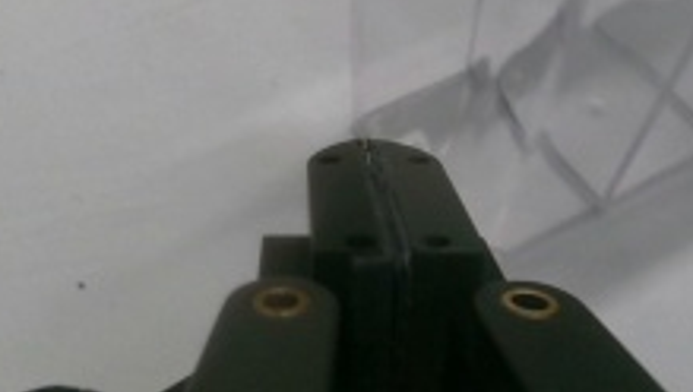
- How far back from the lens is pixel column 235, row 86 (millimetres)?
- 206 millimetres.
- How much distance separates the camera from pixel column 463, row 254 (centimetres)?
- 8.8 centimetres.
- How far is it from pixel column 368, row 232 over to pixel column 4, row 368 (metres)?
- 0.105 metres.
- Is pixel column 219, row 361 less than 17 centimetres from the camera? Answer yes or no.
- Yes.
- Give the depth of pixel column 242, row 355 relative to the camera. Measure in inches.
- 2.8 inches.
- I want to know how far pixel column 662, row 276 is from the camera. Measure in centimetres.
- 16.7 centimetres.
